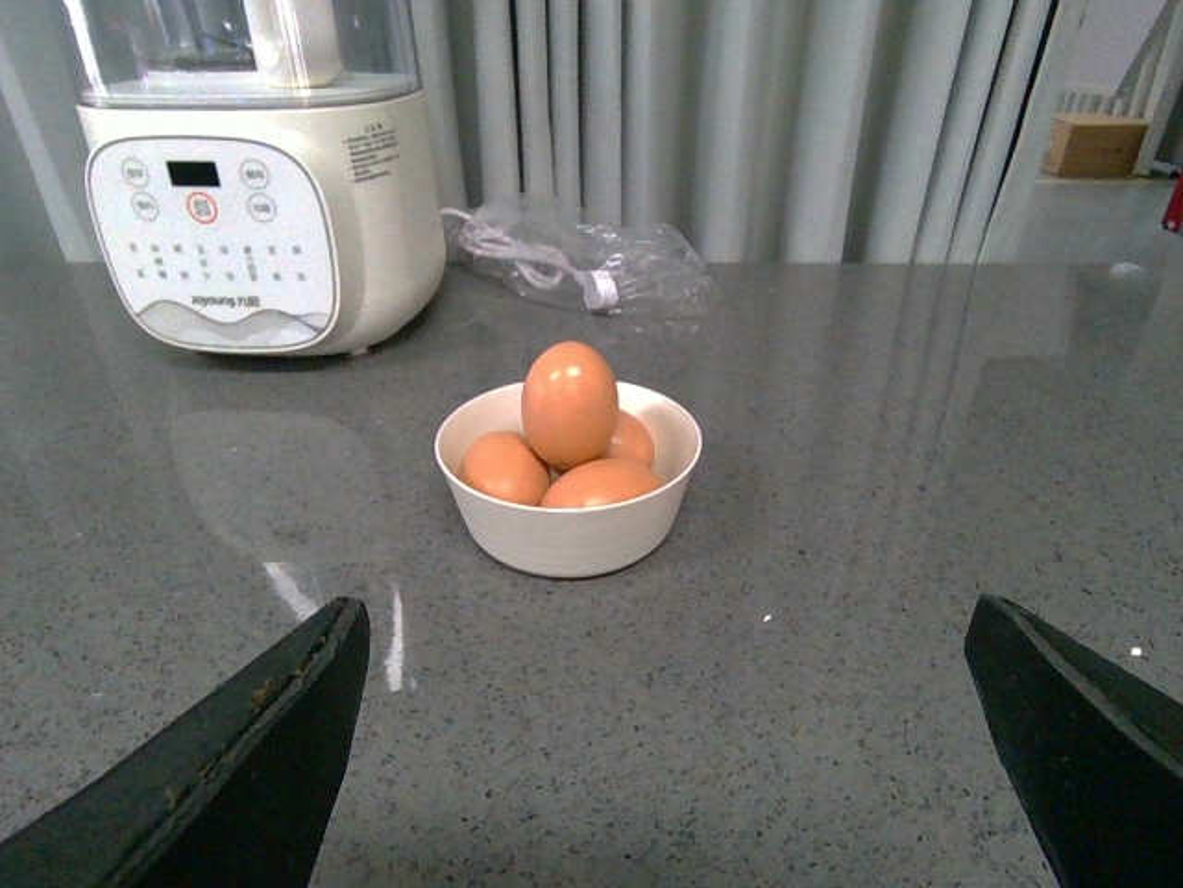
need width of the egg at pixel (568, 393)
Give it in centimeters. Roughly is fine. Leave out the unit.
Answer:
4
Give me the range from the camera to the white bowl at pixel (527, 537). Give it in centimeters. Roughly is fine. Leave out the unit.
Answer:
30
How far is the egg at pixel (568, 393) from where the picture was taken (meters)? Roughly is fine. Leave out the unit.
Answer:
0.31
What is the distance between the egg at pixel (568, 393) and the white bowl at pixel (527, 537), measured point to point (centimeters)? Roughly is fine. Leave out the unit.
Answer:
6
